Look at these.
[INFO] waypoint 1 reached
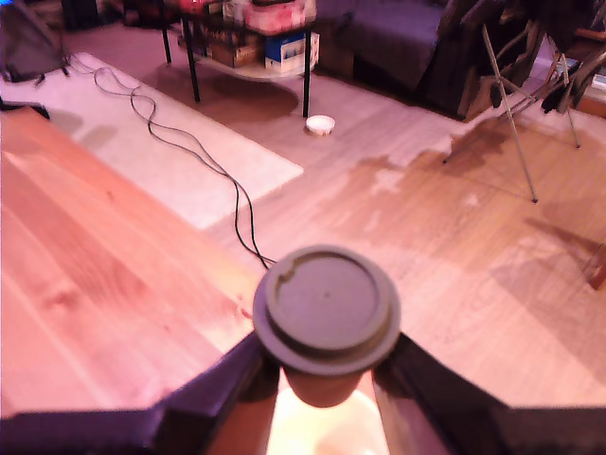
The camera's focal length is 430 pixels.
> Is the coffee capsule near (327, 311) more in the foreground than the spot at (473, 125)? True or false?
true
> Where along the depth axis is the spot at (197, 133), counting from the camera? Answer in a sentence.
The distance between the lens and the spot at (197, 133) is 2.04 m.
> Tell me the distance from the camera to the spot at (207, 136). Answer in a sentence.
Seen from the camera, the spot at (207, 136) lies at a depth of 2.03 m.
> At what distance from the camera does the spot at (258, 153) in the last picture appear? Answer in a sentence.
Seen from the camera, the spot at (258, 153) in the last picture lies at a depth of 1.92 m.
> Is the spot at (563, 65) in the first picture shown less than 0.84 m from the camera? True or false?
false
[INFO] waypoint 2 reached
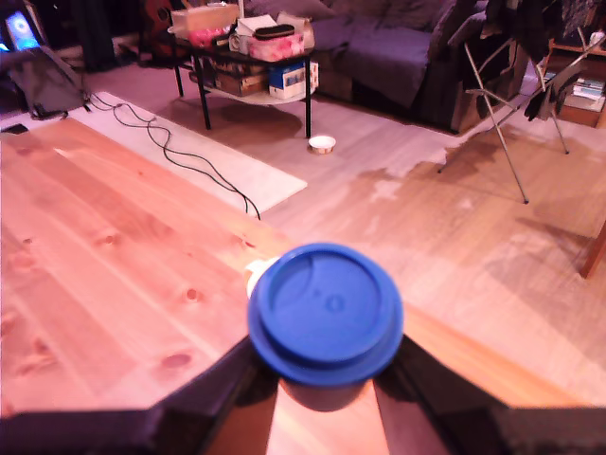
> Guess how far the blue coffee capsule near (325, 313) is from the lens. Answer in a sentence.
The blue coffee capsule near (325, 313) is at a depth of 0.09 m.
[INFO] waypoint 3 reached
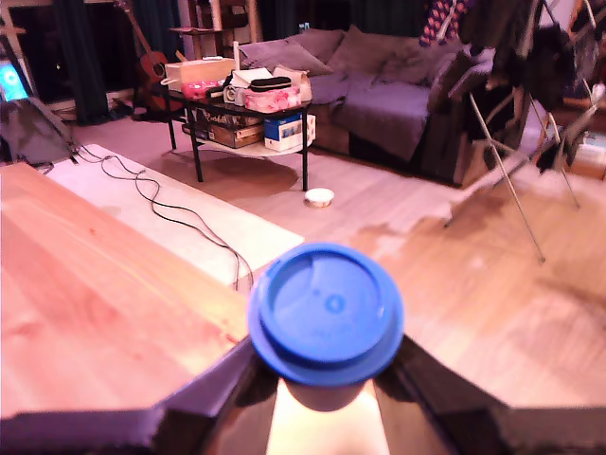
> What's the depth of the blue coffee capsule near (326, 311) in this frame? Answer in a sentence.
Relative to the camera, the blue coffee capsule near (326, 311) sits at a depth of 0.10 m.
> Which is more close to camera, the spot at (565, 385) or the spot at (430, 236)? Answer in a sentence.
For the spot at (565, 385) versus the spot at (430, 236), closer to the camera is the spot at (565, 385).
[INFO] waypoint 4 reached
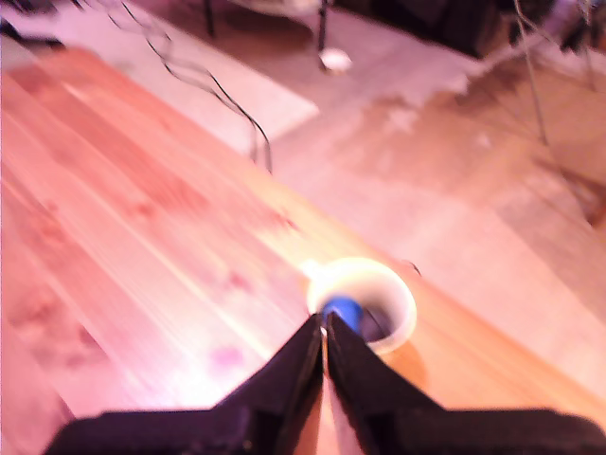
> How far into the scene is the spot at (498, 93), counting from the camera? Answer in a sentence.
The camera is separated from the spot at (498, 93) by 2.03 m.
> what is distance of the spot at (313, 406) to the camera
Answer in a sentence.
Relative to the camera, the spot at (313, 406) sits at a depth of 0.10 m.
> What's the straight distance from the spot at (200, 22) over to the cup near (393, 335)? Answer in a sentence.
Going straight from the spot at (200, 22) to the cup near (393, 335) covers 2.49 m.
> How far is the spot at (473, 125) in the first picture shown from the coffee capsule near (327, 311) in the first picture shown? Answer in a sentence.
From the spot at (473, 125) in the first picture shown to the coffee capsule near (327, 311) in the first picture shown it is 2.37 m.
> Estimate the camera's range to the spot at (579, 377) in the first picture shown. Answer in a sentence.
The photo places the spot at (579, 377) in the first picture shown at a depth of 1.16 m.
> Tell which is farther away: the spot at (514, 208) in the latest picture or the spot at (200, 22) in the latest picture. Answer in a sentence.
In terms of distance to the camera, between the spot at (514, 208) in the latest picture and the spot at (200, 22) in the latest picture the larger belongs to the spot at (200, 22) in the latest picture.
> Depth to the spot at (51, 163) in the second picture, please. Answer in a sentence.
Measured from the camera, the spot at (51, 163) in the second picture is 0.70 m away.
